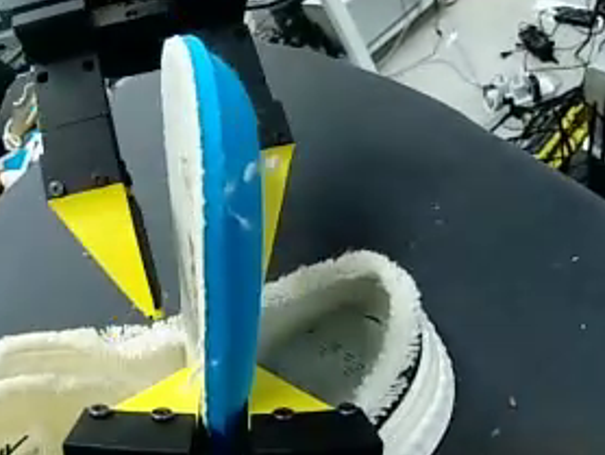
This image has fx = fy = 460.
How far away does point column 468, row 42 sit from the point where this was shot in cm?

153.7 centimeters

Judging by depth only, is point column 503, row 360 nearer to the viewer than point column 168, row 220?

yes

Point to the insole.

column 216, row 188

